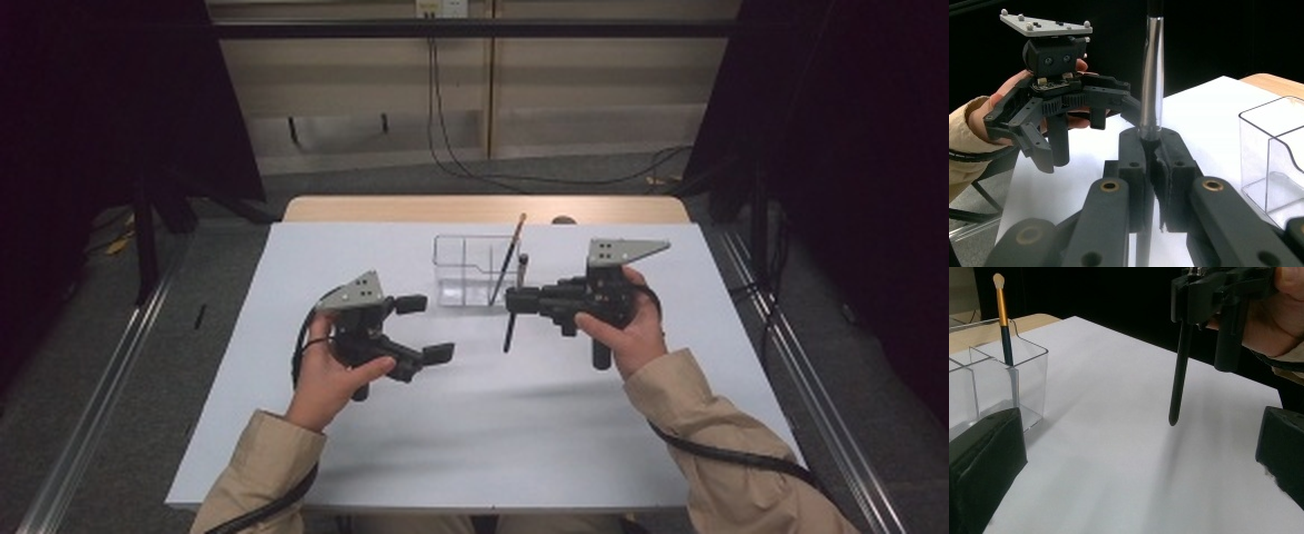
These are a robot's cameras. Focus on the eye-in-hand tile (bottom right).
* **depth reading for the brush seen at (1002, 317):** 8.9 in
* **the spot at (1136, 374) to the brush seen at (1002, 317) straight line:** 9.6 in
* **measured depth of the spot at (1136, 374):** 16.7 in
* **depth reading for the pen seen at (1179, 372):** 6.7 in
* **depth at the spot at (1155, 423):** 12.7 in
